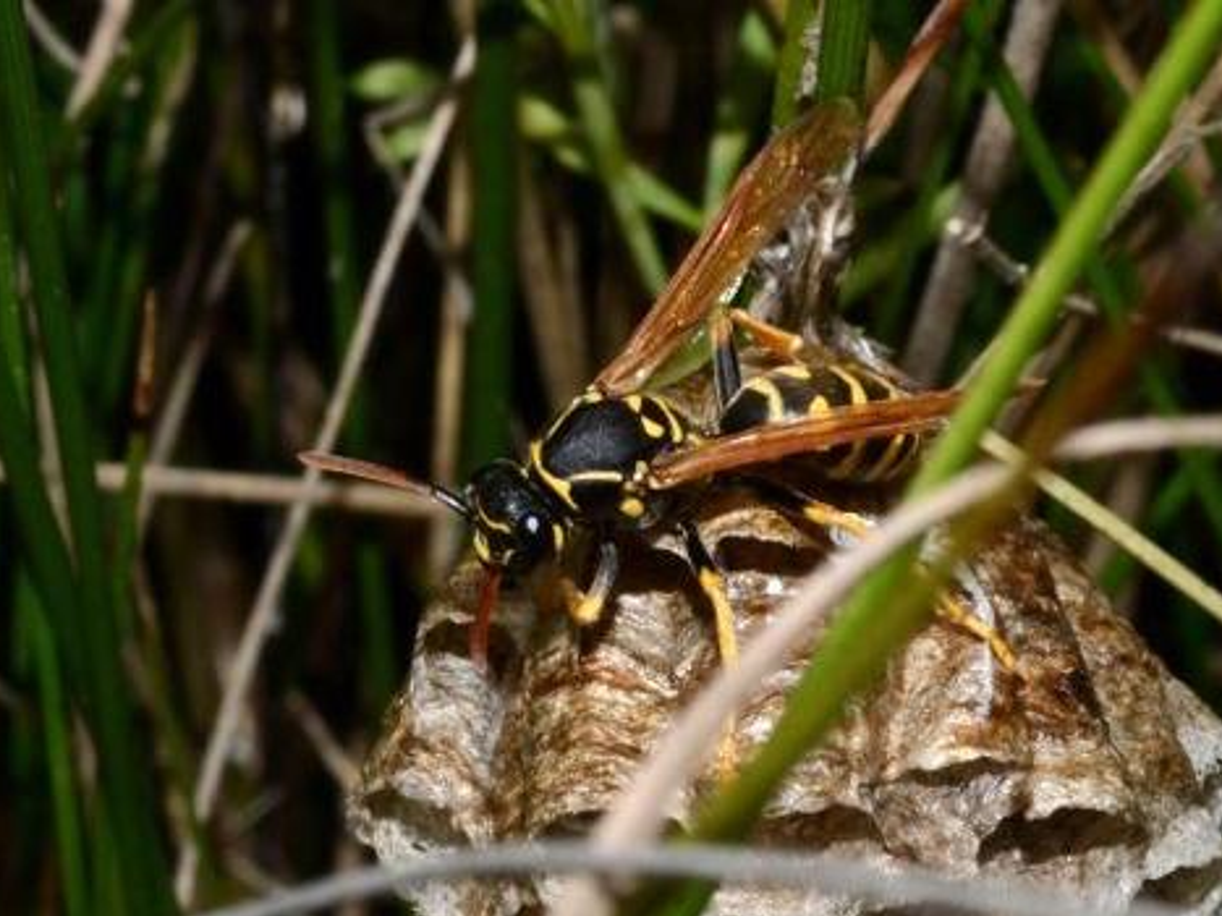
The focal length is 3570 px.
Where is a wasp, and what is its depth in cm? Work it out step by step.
Location: (665, 440)
Edge pixels: (477, 618), (859, 142)
Size in the image = sqrt((859 - 477)^2 + (618 - 142)^2) = 610 px
Real size ≈ 2.2 cm
Distance = focal length * real size / size in the image = 3570 * 2.2 / 610 = 12.9 cm
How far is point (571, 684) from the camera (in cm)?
12.5
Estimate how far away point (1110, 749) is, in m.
0.122
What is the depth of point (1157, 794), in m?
0.123
